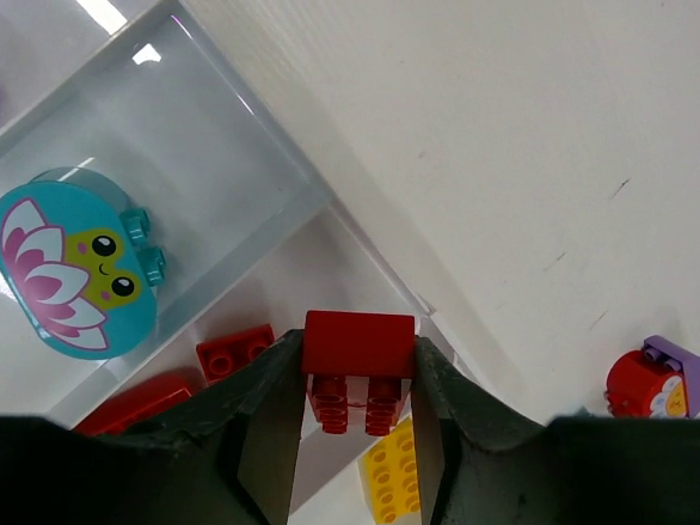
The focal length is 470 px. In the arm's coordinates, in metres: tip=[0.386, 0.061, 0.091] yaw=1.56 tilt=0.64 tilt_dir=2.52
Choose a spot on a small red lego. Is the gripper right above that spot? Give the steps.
Small red lego: pixel (358, 353)
Where the gripper would land: (357, 343)
Gap right in the picture ≈ -0.006 m
Gap up in the picture ≈ 0.006 m (measured parallel to the ground, though from here the point appears below the landing spot)
Picture right, in the arm's axes = (cos(yaw), sin(yaw)) = (cos(1.56), sin(1.56)) = (0.011, 1.000)
Picture up, in the arm's axes = (-sin(yaw), cos(yaw)) = (-1.000, 0.011)
Move = gap right × picture right + gap up × picture up = -0.006 × (0.011, 1.000) + 0.006 × (-1.000, 0.011) = (-0.006, -0.006) m
Target = tip + move = (0.386, 0.061) + (-0.006, -0.006) = (0.380, 0.055) m
Distance to move = √((-0.006)² + (-0.006)²) = 0.008 m
Lined up (within 0.02 m)? 0.008 < 0.02, so yes
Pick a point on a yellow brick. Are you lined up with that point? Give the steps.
Yellow brick: pixel (391, 461)
Where the gripper would land: (357, 343)
Gap right in the picture ≈ 0.040 m
Gap up in the picture ≈ -0.108 m
Picture right, in the arm's axes = (cos(yaw), sin(yaw)) = (cos(1.56), sin(1.56)) = (0.011, 1.000)
Picture up, in the arm's axes = (-sin(yaw), cos(yaw)) = (-1.000, 0.011)
Move = gap right × picture right + gap up × picture up = 0.040 × (0.011, 1.000) + (-0.108) × (-1.000, 0.011) = (0.108, 0.039) m
Target = tip + move = (0.386, 0.061) + (0.108, 0.039) = (0.494, 0.100) m
Distance to move = √(0.108² + 0.039²) = 0.115 m
Lined up (within 0.02 m)? 0.115 ≥ 0.02, so no
